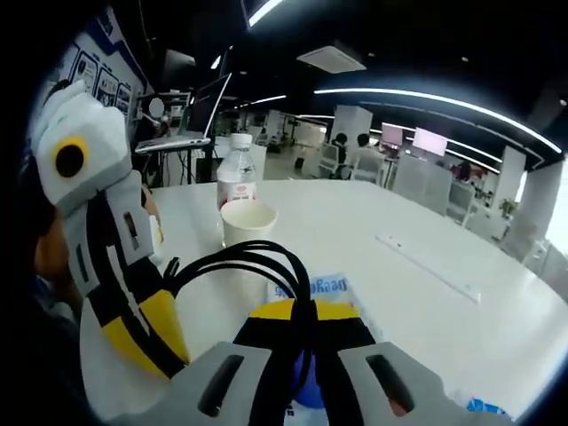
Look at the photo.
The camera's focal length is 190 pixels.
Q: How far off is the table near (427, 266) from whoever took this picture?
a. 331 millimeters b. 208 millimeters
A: a
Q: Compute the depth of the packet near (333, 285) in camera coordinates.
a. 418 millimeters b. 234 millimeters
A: b
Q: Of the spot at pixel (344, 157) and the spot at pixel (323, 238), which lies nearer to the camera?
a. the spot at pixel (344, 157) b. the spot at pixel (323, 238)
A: b
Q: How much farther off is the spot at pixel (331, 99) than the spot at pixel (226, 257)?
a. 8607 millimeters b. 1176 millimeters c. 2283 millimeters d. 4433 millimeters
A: d
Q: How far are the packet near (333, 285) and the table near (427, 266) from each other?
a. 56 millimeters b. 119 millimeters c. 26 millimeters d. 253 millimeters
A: d
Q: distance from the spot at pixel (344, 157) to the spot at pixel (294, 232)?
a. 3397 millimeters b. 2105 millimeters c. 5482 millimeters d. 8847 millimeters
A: a
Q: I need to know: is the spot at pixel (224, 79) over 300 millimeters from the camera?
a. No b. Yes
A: b
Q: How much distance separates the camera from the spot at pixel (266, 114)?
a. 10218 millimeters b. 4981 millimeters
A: b
